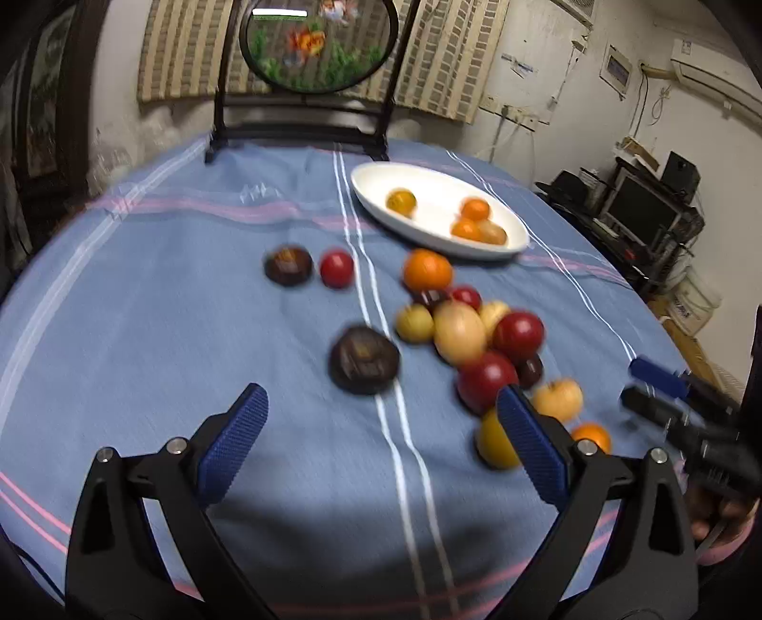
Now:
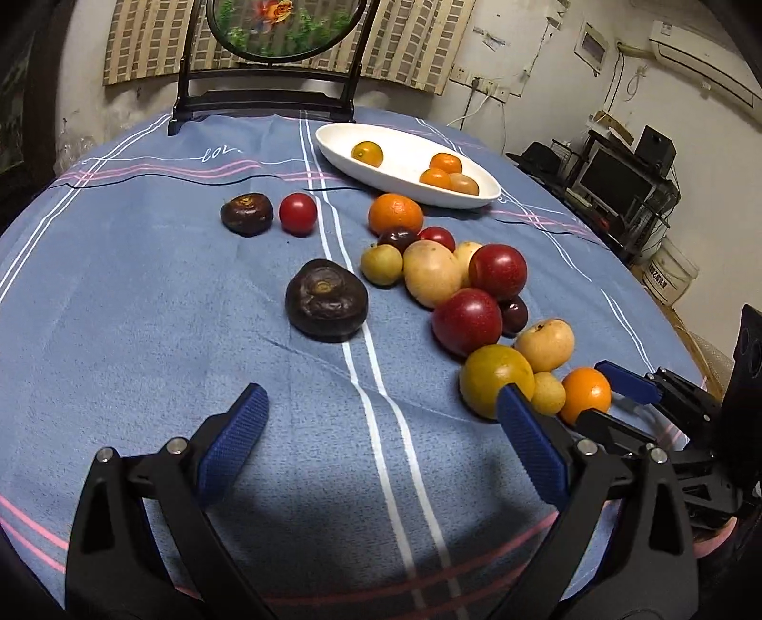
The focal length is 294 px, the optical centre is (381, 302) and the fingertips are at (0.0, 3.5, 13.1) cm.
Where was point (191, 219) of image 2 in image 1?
[233, 265]
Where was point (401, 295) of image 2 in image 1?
[429, 353]
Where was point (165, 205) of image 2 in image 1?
[207, 247]
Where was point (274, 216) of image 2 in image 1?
[314, 269]
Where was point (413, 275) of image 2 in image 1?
[442, 337]
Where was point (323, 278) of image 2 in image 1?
[362, 343]
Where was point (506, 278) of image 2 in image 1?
[524, 344]
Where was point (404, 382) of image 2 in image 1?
[429, 436]
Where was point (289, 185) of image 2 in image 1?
[327, 233]
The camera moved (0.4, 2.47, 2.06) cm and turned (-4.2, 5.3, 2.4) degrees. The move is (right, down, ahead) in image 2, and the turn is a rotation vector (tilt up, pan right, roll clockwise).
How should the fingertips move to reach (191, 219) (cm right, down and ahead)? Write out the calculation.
Match in image 1: (233, 265)
Lens distortion: too large to triangulate
Estimated depth ~ 19.2 cm
Right of the camera ~ -15.2 cm
Down from the camera ~ -6.6 cm
Offset = (right, down, depth) - fingertips = (-15.2, -6.6, 19.2) - (0.0, 3.5, 13.1) = (-15.2, -10.1, 6.1) cm
Would the fingertips close on that exact spot? no
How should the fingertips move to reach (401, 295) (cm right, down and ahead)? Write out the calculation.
Match in image 1: (429, 353)
Lens distortion: small
Corrected for the turn = (429, 353) rotated by (4.2, -5.3, -2.4) degrees = (403, 329)
Parallax in y = 329 - 295 = 34 px
Pixels from centre = 329 - 302 = 27 px
Depth = (focal length * move down - pixels from centre * move ahead) / parallax = (294 * 2.47 - 27 * 2.06) / 34 = (726.18 - 55.62) / 34 = 670.56 / 34 = 19.7 cm
Right of the camera = (x - centre x) * depth / focal length = (401 - 381) * 19.7 / 294 = 1.3 cm
Down from the camera = (y - centre y) * depth / focal length = (295 - 302) * 19.7 / 294 = -0.5 cm
Offset = (right, down, depth) - fingertips = (1.3, -0.5, 19.7) - (0.0, 3.5, 13.1) = (1.3, -4.0, 6.6) cm
Would the fingertips close on that exact spot? no
